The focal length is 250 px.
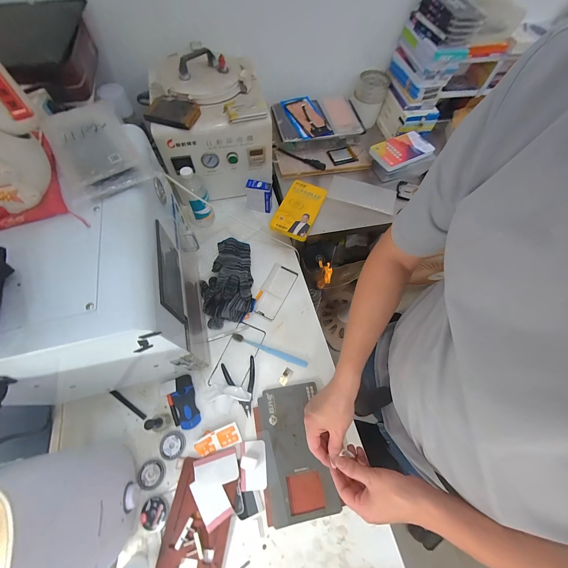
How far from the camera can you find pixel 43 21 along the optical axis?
1.704 ft

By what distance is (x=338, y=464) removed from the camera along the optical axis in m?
0.38

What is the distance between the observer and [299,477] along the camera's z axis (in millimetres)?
473

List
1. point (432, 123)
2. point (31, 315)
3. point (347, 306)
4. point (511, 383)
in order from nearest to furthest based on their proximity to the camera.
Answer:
point (511, 383), point (31, 315), point (432, 123), point (347, 306)

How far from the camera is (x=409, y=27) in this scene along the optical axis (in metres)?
0.67

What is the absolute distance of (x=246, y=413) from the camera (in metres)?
0.52

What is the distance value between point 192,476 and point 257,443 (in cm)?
12.9

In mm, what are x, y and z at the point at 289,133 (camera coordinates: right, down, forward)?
(17, -435, 707)

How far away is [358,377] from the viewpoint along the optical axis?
385 millimetres

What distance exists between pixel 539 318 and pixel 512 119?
6.19 inches

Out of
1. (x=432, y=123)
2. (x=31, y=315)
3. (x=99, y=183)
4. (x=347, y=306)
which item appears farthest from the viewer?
(x=347, y=306)

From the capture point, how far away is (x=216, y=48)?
617mm

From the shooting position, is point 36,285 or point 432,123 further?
point 432,123

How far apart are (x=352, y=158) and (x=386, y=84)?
0.856 feet

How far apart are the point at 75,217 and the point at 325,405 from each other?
17.35 inches

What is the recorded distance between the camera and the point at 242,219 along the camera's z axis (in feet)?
2.39

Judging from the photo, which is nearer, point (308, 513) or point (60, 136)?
point (60, 136)

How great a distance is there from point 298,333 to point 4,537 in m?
0.50

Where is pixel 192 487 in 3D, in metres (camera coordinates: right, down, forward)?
(-0.167, 0.374, 0.450)

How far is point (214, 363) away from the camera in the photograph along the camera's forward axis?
1.844 ft

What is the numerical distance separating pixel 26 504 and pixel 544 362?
525 mm

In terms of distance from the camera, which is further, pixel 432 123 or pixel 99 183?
pixel 432 123

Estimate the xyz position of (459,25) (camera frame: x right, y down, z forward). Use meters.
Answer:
(0.413, -0.610, 0.578)
